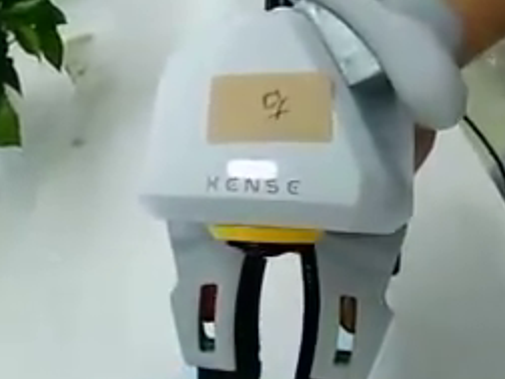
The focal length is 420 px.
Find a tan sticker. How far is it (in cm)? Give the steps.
Position in the image: (269, 111)
Endpoints: (208, 108), (331, 105)
Apparent span = sqrt((331 - 208)^2 + (108 - 105)^2) = 123 px
Actual span ≈ 2.5 cm
Depth = focal length * actual span / apparent span = 420 * 2.5 / 123 = 8.5 cm
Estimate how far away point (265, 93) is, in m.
0.083
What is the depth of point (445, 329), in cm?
30.0
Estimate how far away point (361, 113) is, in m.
0.087
